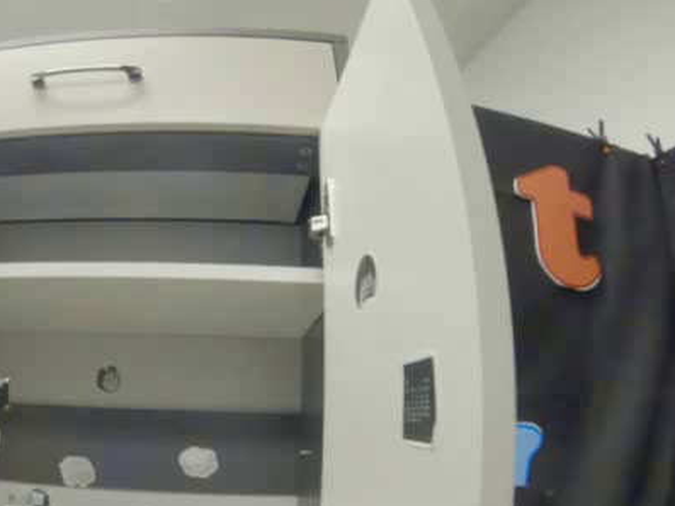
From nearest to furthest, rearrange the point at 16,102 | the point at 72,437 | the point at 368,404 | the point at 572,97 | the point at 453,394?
1. the point at 453,394
2. the point at 368,404
3. the point at 16,102
4. the point at 72,437
5. the point at 572,97

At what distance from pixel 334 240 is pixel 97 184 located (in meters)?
0.33

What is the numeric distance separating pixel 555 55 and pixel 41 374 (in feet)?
6.22

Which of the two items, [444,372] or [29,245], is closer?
[444,372]

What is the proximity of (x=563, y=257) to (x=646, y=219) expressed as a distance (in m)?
0.32

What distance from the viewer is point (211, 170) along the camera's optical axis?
1.950ft

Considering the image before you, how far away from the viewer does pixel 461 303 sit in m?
0.21

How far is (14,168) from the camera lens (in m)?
0.52

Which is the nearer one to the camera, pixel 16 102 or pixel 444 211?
pixel 444 211

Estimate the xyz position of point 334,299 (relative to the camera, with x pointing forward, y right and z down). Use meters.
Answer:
(0.435, -0.003, 0.042)

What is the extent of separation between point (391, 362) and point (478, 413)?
101 mm

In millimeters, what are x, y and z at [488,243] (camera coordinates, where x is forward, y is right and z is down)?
(213, 60, -6)

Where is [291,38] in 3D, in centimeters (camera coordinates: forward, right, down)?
(58.8, -3.8, -28.4)

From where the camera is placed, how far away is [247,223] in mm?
768

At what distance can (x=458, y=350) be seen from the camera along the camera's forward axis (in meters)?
0.21

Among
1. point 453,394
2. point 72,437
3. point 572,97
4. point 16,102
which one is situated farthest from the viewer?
point 572,97

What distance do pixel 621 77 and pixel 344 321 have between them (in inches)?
58.64

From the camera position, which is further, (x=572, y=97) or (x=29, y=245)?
(x=572, y=97)

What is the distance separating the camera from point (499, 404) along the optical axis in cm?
18.5

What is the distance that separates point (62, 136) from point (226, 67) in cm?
18.6

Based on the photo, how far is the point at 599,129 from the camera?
118.2 centimetres

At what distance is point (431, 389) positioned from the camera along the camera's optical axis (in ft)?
0.75

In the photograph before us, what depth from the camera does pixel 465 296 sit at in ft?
0.69
